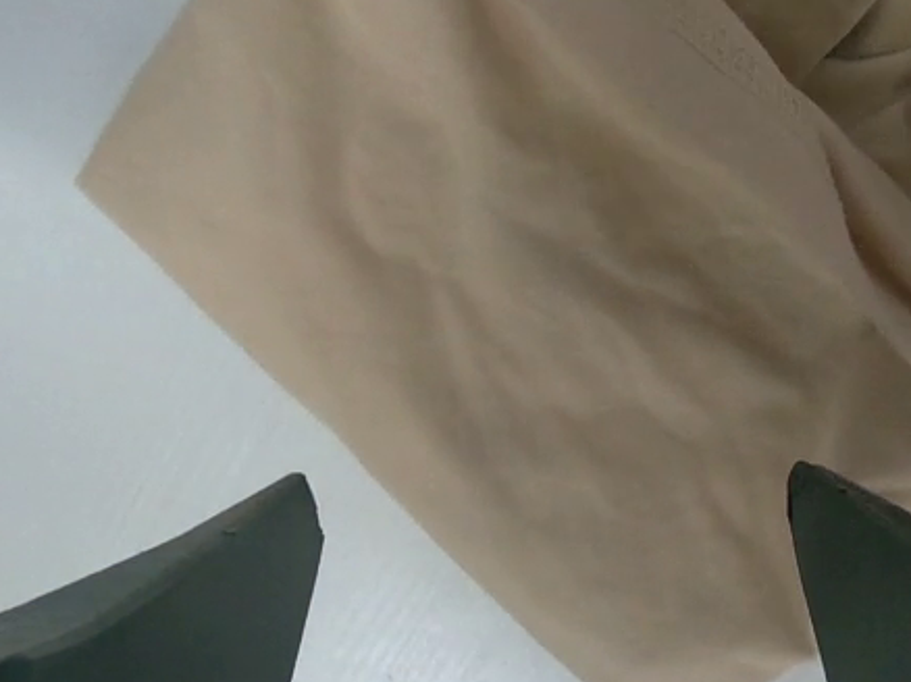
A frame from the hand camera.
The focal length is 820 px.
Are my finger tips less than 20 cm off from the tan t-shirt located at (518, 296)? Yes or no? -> yes
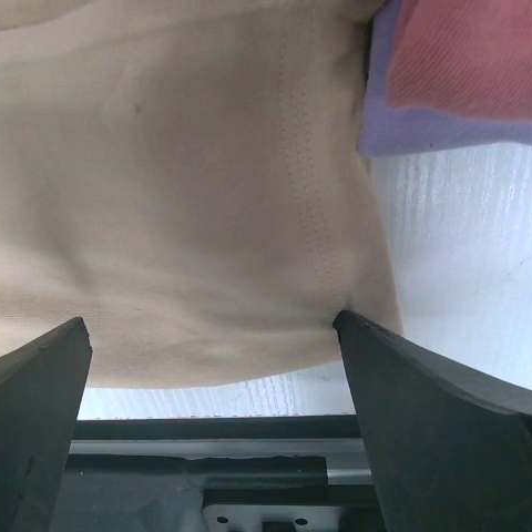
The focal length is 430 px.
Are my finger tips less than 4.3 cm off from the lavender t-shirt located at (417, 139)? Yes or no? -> no
